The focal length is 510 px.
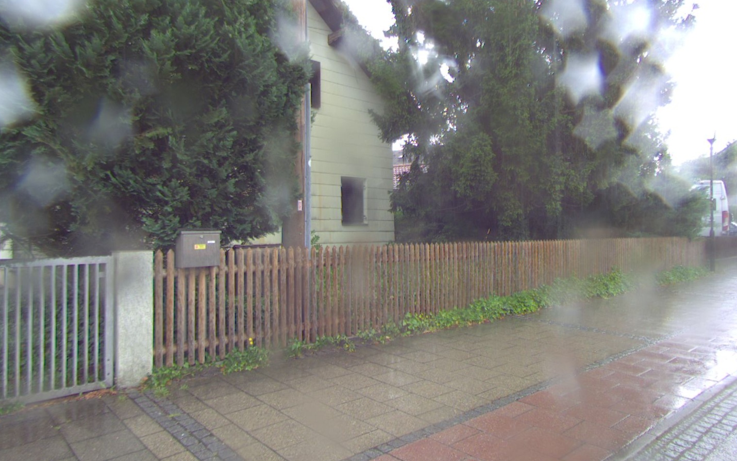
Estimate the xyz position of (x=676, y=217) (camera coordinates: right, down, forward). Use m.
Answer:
(7.88, -0.31, 13.37)

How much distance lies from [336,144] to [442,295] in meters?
5.77

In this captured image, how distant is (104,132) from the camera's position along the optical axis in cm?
435

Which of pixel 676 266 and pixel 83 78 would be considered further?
pixel 676 266

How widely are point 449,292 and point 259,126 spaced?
13.7ft

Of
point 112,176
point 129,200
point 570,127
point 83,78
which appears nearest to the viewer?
point 83,78

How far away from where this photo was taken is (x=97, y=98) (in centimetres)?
401

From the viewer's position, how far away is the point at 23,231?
496 cm

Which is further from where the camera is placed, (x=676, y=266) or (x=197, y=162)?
(x=676, y=266)

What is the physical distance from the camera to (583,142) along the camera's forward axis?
9.74 meters

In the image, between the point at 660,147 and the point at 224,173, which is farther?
the point at 660,147

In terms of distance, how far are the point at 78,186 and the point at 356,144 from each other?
8954 millimetres

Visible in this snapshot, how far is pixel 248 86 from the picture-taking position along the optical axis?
4.66 m

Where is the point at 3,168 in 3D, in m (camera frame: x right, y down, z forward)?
(-3.02, -0.49, 4.13)

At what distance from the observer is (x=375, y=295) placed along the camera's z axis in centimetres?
696

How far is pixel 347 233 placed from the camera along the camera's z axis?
12.4 m

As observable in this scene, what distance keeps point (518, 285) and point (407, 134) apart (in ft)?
13.8

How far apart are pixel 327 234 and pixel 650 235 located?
7364mm

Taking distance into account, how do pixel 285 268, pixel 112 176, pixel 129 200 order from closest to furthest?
pixel 112 176 → pixel 129 200 → pixel 285 268

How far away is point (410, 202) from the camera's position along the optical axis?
1165 cm

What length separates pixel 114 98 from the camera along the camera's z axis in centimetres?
404

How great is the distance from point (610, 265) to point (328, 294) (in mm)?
6445

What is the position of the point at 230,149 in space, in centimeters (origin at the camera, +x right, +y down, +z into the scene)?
(-133, -75, 488)
